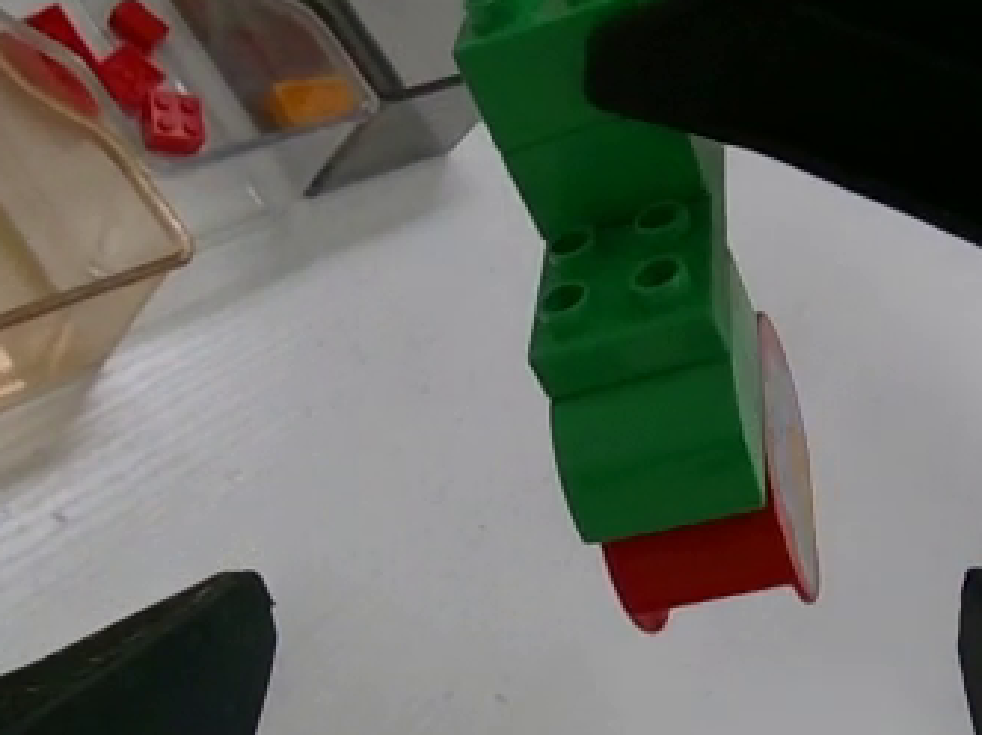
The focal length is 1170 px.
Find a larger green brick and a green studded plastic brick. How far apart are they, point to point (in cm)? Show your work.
Larger green brick: pixel (660, 454), depth ~ 18.1 cm
Green studded plastic brick: pixel (535, 7), depth ~ 18.2 cm
Gap across the image ~ 7.3 cm
Depth gap = 18.2 - 18.1 = 0.1 cm
Straight-line distance = sqrt(gap across the image**2 + depth gap**2) = sqrt(7.3**2 + 0.1**2) = 7.3 cm
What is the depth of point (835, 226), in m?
0.595
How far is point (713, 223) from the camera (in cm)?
19.2
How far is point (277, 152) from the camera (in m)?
0.325
